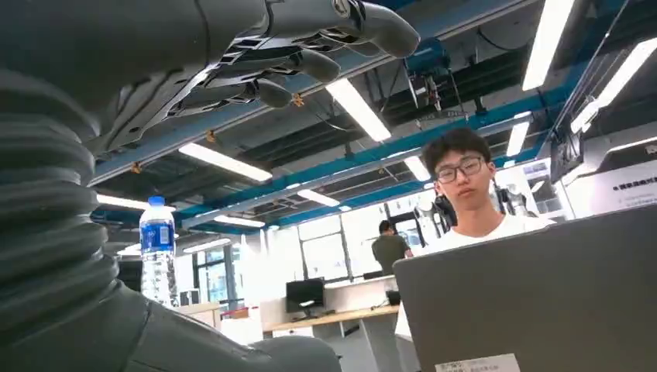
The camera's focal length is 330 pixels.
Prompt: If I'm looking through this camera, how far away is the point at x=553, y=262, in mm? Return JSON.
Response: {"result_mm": 246}

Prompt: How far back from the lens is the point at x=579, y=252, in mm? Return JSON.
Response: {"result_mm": 240}

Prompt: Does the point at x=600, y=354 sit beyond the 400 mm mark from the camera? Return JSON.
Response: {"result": false}

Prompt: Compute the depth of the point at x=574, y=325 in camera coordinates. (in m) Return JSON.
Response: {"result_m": 0.241}

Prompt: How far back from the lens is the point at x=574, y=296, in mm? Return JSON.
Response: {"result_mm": 241}

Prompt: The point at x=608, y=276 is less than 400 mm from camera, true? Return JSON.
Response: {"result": true}

